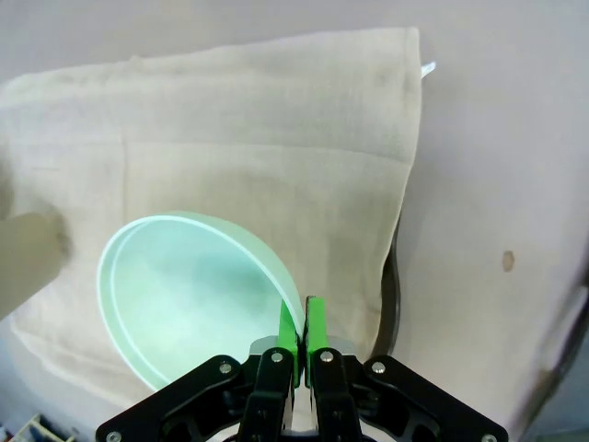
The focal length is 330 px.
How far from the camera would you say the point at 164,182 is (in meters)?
0.227

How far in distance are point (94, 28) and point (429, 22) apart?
0.261 metres

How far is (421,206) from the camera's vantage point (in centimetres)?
20.7

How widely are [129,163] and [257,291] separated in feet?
0.492

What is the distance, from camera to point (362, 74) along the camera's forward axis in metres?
0.188

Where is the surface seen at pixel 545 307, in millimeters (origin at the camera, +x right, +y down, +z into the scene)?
(194, 62, 208)

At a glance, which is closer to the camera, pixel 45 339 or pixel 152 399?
pixel 152 399

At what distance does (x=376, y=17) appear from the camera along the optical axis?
17.9 centimetres

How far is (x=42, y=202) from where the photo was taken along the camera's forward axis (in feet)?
0.840

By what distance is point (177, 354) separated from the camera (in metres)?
0.164

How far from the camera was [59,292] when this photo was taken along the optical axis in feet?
0.923

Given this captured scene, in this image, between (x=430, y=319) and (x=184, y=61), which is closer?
(x=184, y=61)

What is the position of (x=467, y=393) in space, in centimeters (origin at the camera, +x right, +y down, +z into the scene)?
(14.6, 14.3, 23.9)

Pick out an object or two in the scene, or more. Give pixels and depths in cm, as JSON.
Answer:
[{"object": "bowl", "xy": [192, 295], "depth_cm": 16.4}]

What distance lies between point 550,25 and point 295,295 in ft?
0.810

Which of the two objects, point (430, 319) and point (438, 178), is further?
point (430, 319)

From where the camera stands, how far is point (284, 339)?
11.9 cm

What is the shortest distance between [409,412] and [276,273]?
0.070 m
